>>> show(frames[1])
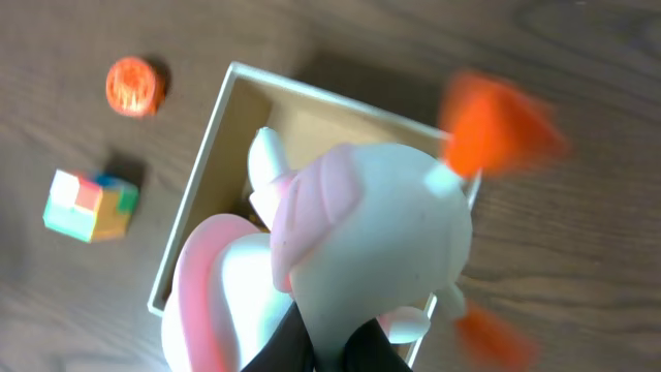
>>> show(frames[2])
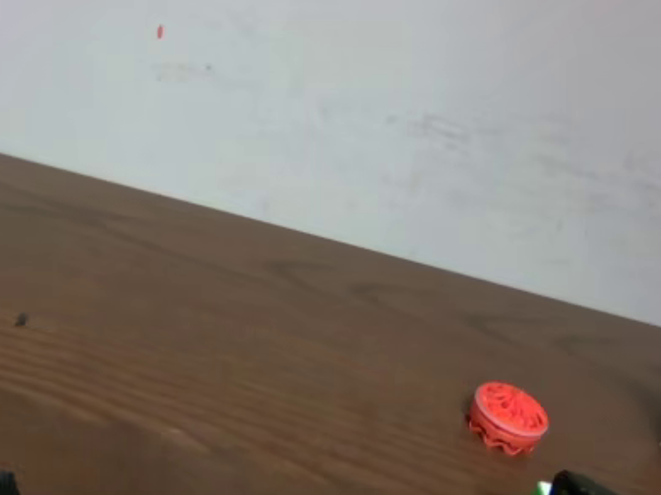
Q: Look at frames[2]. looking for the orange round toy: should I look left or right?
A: right
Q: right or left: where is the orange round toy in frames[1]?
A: left
